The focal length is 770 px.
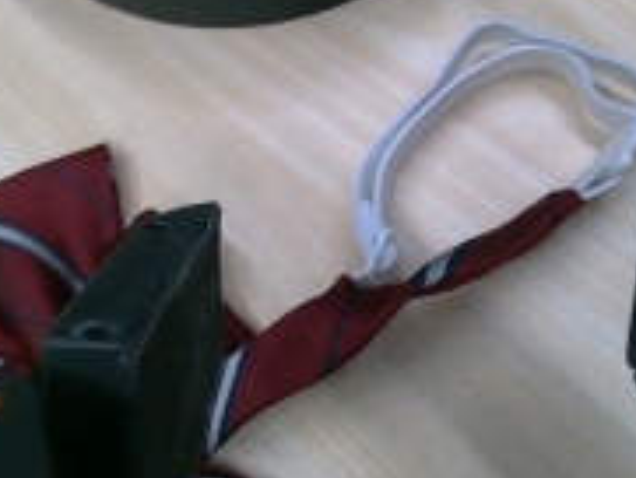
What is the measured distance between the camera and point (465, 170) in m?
0.174

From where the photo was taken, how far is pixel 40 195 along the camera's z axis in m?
0.180

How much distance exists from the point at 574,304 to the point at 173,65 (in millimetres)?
113

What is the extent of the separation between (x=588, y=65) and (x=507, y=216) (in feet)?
0.133

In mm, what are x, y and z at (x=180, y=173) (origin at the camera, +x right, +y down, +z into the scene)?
(-33, -16, 185)

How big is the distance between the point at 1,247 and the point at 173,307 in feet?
0.359

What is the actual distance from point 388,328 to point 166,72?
3.38 inches

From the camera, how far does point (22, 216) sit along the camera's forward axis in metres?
0.178

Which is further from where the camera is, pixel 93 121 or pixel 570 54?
pixel 93 121

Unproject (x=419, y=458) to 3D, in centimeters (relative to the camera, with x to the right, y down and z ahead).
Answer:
(2.1, 4.5, 15.9)

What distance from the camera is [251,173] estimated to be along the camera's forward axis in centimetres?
18.2

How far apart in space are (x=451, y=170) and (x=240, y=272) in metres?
0.054

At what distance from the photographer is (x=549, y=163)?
0.172 meters

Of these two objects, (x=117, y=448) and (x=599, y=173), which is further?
(x=599, y=173)

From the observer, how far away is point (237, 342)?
6.63 inches

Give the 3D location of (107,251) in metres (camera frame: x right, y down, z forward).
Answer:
(-0.048, 0.003, 0.178)

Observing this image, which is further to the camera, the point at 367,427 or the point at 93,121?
the point at 93,121

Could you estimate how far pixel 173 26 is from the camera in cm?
19.7

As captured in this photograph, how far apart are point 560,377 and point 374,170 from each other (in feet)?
0.196

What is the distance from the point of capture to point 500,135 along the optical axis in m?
0.176

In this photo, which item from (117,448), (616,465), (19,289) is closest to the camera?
(117,448)

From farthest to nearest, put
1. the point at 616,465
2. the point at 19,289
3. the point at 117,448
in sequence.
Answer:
the point at 19,289, the point at 616,465, the point at 117,448

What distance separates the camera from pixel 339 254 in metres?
0.174
